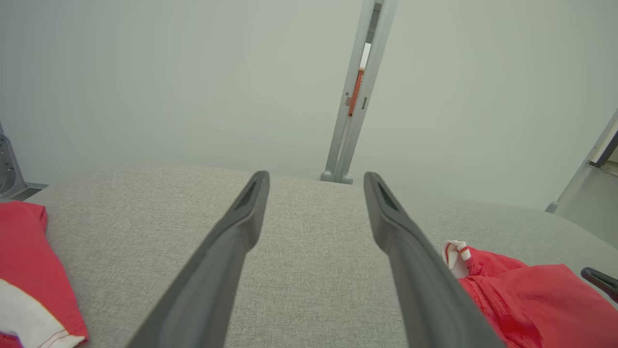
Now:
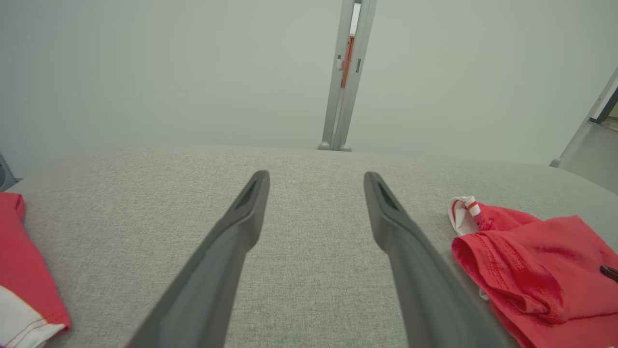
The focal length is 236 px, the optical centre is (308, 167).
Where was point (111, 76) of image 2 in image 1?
[132, 95]
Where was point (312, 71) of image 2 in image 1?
[320, 104]
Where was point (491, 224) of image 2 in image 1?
[481, 269]
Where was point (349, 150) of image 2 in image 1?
[351, 182]
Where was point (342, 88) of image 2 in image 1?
[347, 122]
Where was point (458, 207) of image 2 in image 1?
[451, 249]
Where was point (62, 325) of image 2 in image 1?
[82, 337]
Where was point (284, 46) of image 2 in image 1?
[297, 80]
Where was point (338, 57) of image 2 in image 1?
[345, 93]
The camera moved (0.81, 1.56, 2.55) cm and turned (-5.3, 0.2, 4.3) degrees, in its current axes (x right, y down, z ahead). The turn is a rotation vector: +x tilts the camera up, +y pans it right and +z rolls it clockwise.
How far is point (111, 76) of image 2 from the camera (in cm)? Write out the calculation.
In image 1: (132, 95)
Lens distortion: too large to triangulate
Estimated depth ≈ 59.6 cm
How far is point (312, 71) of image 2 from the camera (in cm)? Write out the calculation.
In image 1: (320, 104)
Lens distortion: small
With the camera's turn undone = (320, 104) rotated by (5.3, -0.2, -4.3) degrees = (314, 79)
Parallax in y = 79 - 71 = 8 px, too small to triangulate
Estimated depth ≈ 65.6 cm
